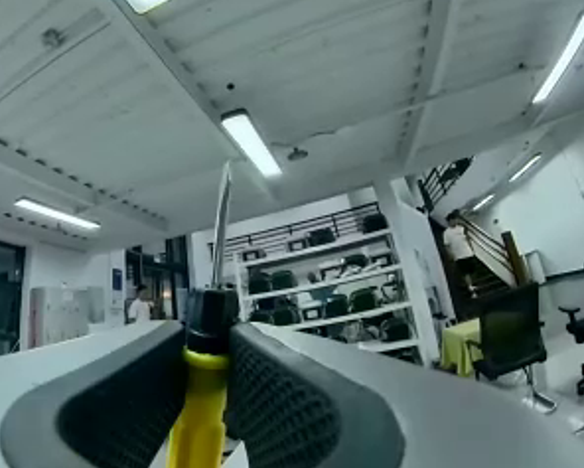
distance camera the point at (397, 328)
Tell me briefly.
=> That's 356 cm.
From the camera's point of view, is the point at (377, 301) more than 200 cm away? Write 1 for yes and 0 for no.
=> 1
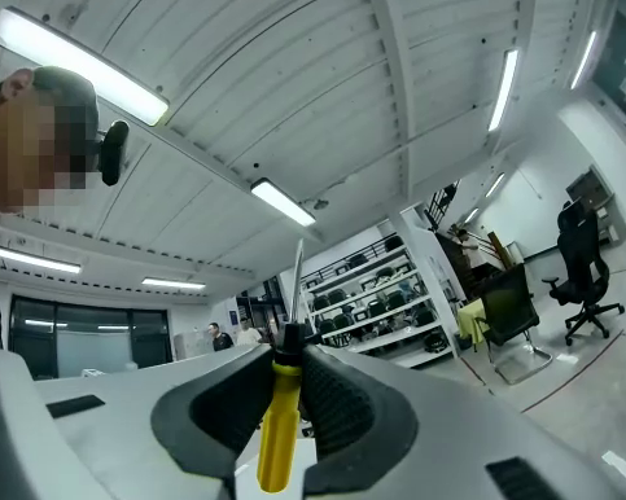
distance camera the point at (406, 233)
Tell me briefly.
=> That's 344 cm.
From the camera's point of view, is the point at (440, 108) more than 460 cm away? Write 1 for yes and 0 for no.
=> 0
